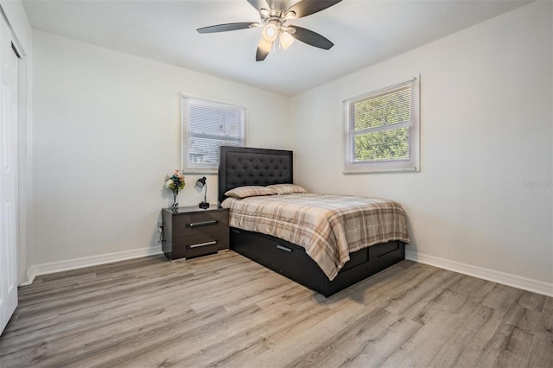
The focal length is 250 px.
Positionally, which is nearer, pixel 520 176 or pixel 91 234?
pixel 520 176

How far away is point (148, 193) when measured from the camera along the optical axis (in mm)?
3234

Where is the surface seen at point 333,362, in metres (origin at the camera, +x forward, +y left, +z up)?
(1.37, -0.31, -0.98)

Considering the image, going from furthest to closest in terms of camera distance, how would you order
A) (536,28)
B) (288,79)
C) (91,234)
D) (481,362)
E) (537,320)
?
(288,79) > (91,234) > (536,28) > (537,320) > (481,362)

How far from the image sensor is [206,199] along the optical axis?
148 inches

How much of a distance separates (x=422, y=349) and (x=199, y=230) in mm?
2525

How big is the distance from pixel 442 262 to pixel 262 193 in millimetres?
2376

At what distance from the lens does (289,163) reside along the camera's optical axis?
4547mm

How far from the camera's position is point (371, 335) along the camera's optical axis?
160 cm

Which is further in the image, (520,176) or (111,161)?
(111,161)

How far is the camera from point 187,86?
3545 millimetres

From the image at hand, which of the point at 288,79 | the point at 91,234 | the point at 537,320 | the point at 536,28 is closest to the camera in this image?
the point at 537,320

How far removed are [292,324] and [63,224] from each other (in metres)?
2.69

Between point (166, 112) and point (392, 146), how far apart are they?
3055mm

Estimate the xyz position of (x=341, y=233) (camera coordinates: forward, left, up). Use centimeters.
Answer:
(213, -56, -43)

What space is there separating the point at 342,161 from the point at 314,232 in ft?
6.32

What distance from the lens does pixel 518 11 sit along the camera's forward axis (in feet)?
7.47

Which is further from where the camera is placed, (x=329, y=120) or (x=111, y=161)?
(x=329, y=120)

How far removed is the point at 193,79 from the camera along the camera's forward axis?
11.8 ft

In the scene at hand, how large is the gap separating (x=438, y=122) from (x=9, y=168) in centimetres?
390

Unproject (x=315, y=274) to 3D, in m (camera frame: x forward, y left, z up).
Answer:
(2.19, -0.35, -0.80)

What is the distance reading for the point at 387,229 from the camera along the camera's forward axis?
107 inches

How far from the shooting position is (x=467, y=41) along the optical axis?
2.58 meters
